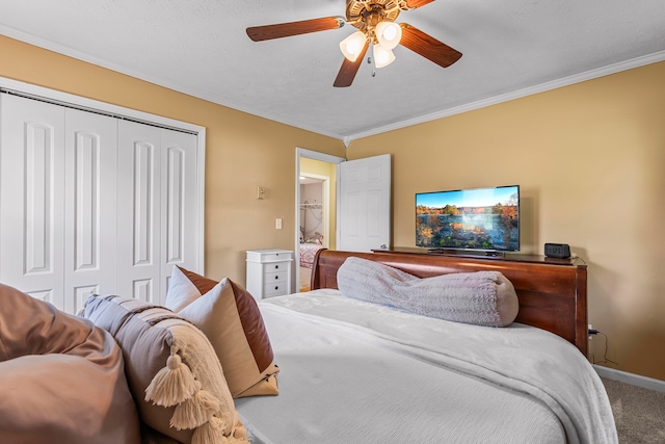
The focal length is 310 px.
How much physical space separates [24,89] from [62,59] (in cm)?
36

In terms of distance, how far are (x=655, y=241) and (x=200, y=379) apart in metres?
3.17

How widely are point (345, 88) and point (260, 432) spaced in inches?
110

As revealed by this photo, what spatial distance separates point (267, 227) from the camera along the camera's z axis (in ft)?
11.7

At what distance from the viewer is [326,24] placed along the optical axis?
163 centimetres

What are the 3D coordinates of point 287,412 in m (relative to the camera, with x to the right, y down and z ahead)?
(-0.12, 0.50, 0.82)

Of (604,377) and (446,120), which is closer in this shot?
(604,377)

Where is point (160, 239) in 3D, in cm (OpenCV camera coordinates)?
(-152, 16, 273)

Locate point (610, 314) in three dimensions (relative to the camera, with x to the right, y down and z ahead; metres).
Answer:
(2.23, 0.74, 2.47)

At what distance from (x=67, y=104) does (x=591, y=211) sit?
419 centimetres

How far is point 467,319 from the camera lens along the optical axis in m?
1.54

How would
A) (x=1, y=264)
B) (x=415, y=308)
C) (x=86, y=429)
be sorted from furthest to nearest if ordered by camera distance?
(x=1, y=264) > (x=415, y=308) > (x=86, y=429)

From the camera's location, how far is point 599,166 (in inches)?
99.8

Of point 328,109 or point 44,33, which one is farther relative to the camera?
point 328,109

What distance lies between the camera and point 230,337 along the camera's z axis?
85 centimetres

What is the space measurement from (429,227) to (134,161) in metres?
2.80

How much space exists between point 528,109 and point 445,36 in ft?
4.42

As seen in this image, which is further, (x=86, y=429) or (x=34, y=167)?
(x=34, y=167)

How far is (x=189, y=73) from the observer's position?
2607 mm

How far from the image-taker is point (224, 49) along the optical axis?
2.26 metres

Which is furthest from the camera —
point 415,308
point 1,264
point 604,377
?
point 604,377

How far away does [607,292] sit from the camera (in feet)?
8.16

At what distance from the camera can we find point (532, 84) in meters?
2.79
